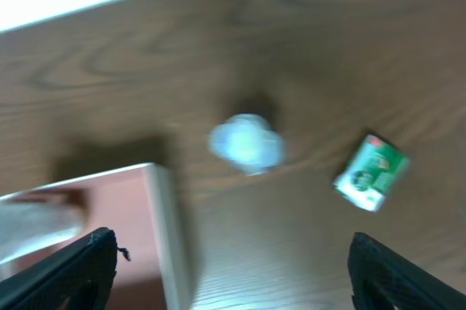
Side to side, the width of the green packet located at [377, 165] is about 59 mm.
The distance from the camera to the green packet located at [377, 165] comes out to 378 mm.
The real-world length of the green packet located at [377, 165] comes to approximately 92 mm.
